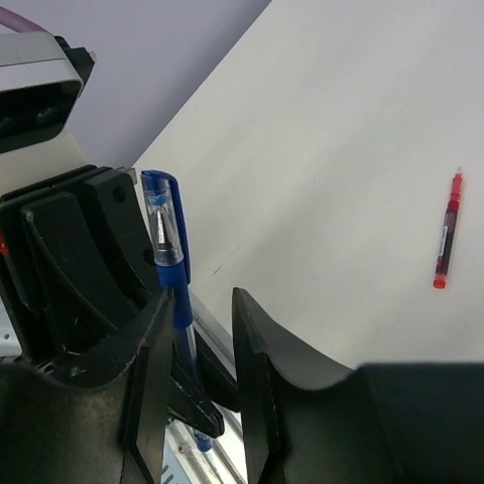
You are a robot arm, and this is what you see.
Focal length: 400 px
Question: Which direction, right or left in the image, do you nudge the blue pen at (165, 216) to move it nearer the red pen at (443, 259)?
Answer: right

Question: To move the view from the red pen at (443, 259) over to the blue pen at (165, 216), should the frame pan right or left?
Answer: left

Question: Using a depth slice that isolates whichever of the blue pen at (165, 216) and the red pen at (443, 259) is nearer, would the slice exclude the red pen at (443, 259)?
Answer: yes

